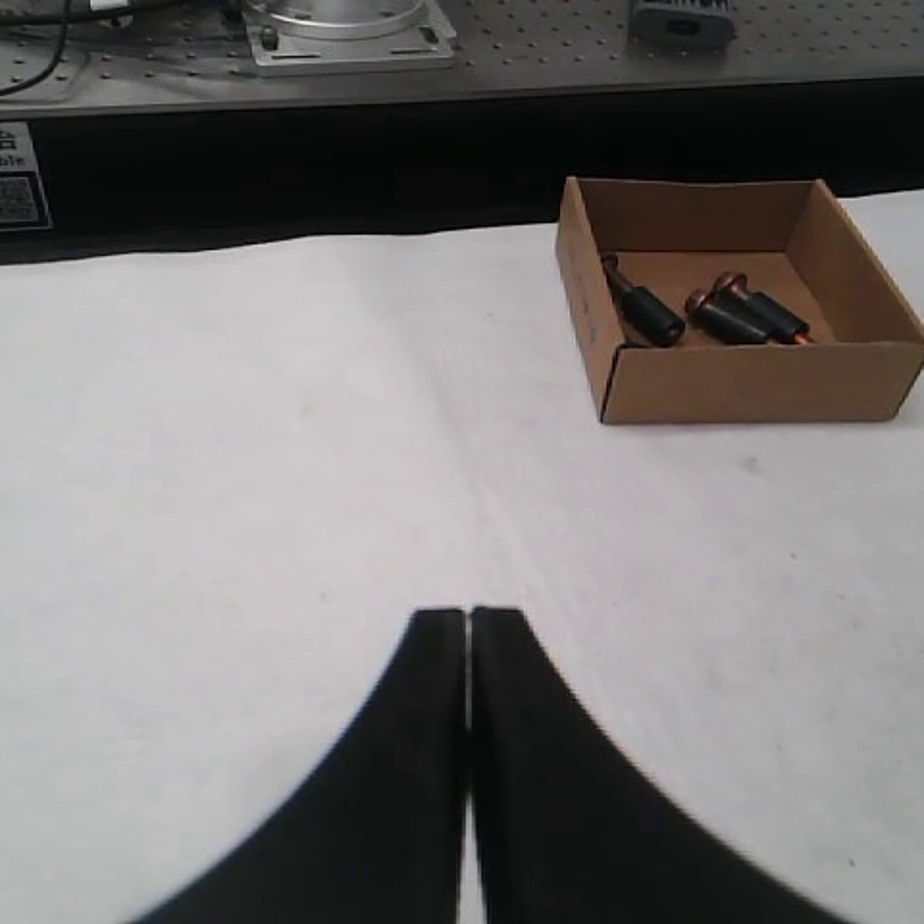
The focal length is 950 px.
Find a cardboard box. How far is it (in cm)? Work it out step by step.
Location: (765, 384)
Edges: (568, 301), (907, 301)
Size in the image = 907 - 568 = 339 px
True size ≈ 16.3 cm
Distance = focal length * true size / size in the image = 950 * 16.3 / 339 = 45.7 cm
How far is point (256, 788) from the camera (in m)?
0.317
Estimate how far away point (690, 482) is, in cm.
43.1
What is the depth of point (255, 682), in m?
0.345
